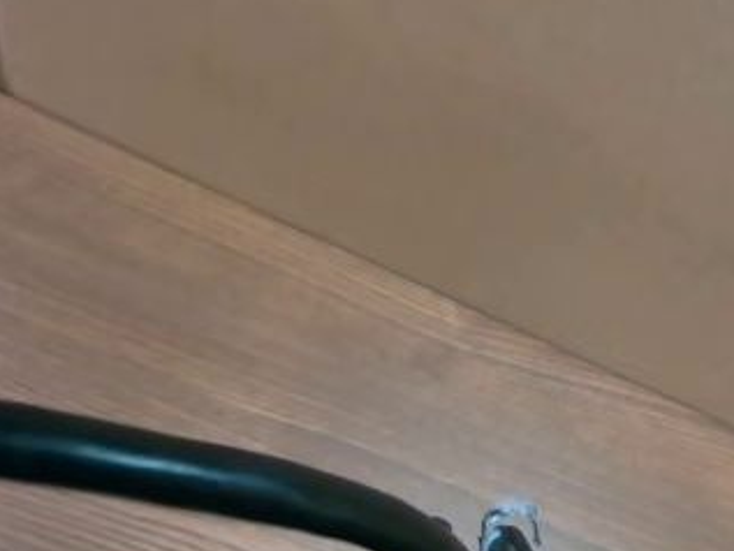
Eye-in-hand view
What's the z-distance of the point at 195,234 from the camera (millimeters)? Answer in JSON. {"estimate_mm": 679}
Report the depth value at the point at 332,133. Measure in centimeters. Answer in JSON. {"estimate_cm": 60.1}
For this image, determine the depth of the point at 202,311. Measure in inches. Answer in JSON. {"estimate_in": 25.3}
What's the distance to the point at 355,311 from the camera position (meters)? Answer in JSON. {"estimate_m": 0.672}
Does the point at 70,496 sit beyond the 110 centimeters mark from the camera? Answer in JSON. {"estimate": false}
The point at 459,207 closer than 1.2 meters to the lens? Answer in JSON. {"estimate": true}
